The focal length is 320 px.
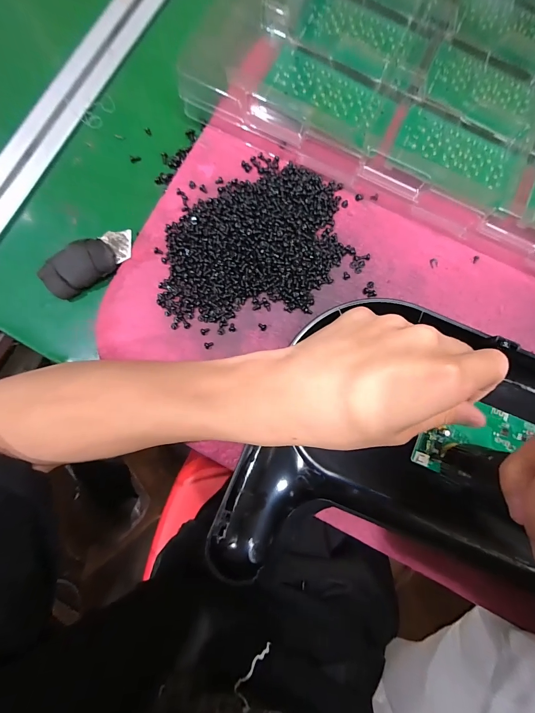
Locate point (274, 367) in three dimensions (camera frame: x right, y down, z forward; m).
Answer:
(0.004, 0.006, 0.176)

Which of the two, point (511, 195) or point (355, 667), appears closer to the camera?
point (511, 195)

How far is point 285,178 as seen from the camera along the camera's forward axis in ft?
0.845

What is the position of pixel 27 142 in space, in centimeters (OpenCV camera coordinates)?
(-20.3, -18.0, 27.3)

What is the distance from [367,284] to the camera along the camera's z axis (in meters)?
0.257

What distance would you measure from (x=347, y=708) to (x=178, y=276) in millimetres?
449

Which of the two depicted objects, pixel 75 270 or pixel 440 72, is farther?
pixel 440 72

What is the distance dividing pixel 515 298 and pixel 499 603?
0.218 meters

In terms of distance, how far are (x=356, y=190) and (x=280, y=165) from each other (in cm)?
6.5

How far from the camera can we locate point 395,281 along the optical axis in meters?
0.259

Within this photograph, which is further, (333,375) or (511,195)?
(511,195)

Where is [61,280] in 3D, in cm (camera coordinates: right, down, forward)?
(-15.6, -5.8, 24.5)

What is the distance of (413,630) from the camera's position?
0.415 meters

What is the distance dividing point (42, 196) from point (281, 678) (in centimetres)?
48.3

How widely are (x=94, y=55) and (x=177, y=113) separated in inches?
3.92

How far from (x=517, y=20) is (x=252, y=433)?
0.421 meters

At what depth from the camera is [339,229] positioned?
0.262 metres

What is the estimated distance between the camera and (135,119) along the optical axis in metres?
0.274

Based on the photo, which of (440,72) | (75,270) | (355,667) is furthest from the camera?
(355,667)

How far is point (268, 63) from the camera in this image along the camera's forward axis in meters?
0.261

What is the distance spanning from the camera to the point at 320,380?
0.164m

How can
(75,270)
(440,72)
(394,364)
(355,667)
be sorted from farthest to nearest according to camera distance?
1. (355,667)
2. (440,72)
3. (75,270)
4. (394,364)

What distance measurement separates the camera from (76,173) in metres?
0.269
